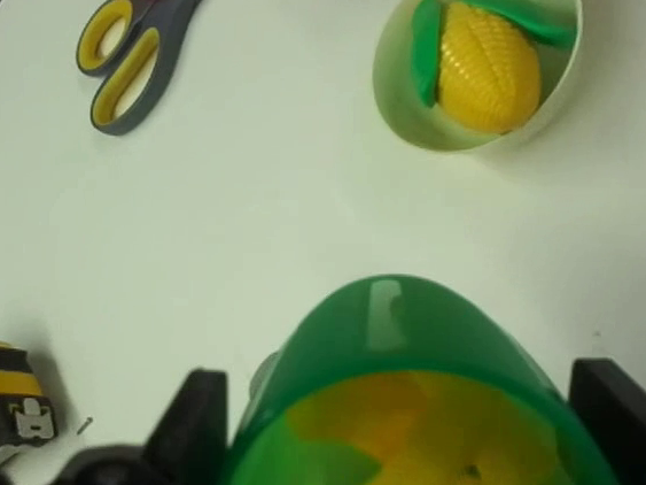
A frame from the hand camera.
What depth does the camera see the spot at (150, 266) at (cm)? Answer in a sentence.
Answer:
From where the picture was taken, the spot at (150, 266) is about 45 cm away.
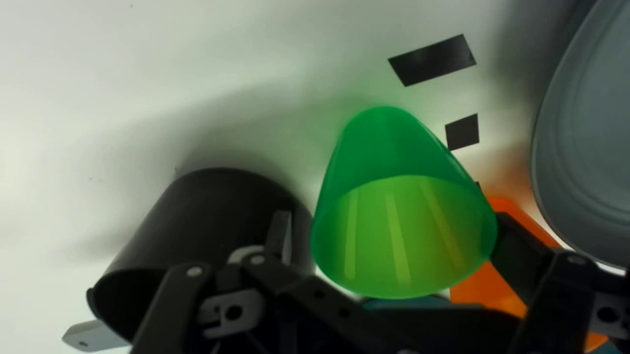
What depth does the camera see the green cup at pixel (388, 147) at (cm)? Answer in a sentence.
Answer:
From where the picture was taken, the green cup at pixel (388, 147) is about 15 cm away.
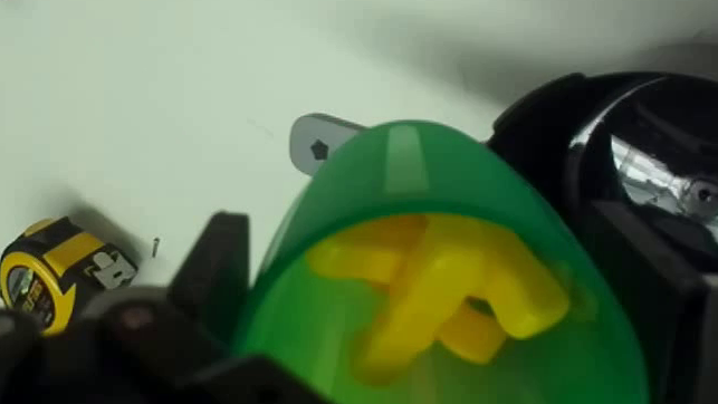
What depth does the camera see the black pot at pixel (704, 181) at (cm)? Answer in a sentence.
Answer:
From where the picture was taken, the black pot at pixel (704, 181) is about 23 cm away.
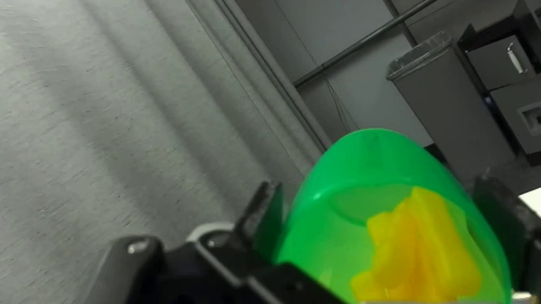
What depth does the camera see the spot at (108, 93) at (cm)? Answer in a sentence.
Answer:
From where the picture was taken, the spot at (108, 93) is about 147 cm away.
